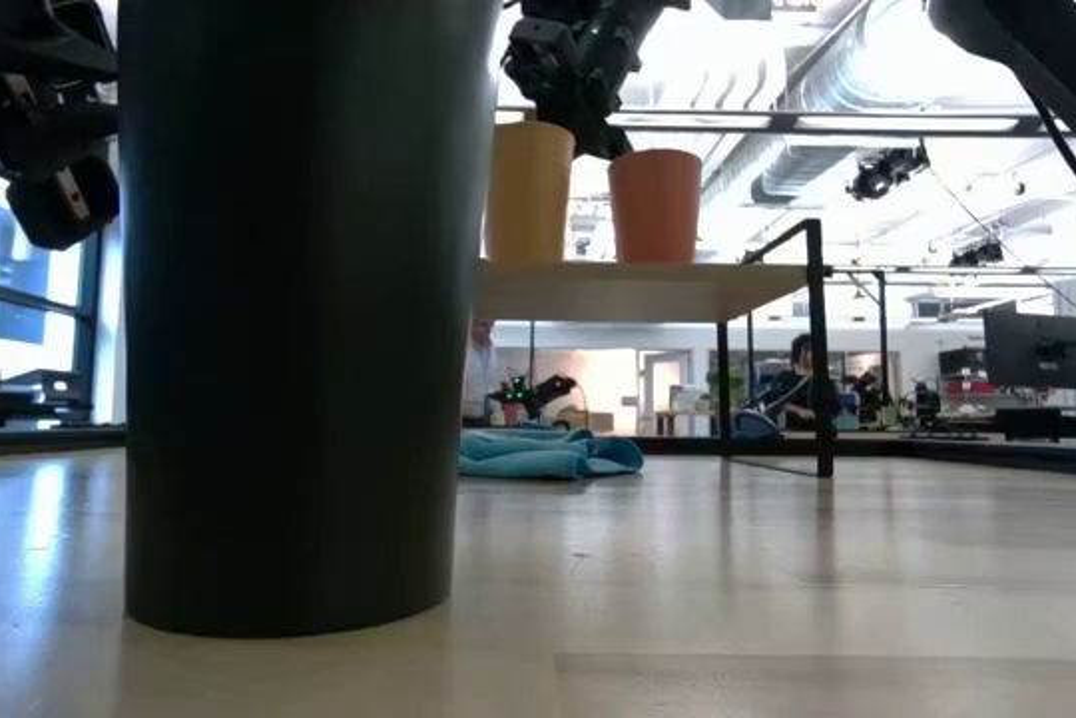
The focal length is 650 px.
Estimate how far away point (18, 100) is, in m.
0.350
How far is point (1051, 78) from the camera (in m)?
0.432
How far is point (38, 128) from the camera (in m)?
0.335
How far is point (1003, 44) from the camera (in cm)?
45.4
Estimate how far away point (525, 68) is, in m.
0.615
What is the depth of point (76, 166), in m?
0.404
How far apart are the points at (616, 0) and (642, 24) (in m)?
0.031
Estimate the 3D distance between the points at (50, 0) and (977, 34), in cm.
60.7
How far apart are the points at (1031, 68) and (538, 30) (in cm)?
34.6
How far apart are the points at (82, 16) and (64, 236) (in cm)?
13.0
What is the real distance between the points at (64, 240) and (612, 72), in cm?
44.4
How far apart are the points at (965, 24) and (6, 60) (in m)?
0.602
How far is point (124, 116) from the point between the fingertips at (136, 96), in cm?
1.3
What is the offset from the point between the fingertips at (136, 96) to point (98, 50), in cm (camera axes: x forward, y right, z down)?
-0.6, -1.6, -2.0
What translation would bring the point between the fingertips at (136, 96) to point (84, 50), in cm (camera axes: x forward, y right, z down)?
-0.9, -2.0, -1.9
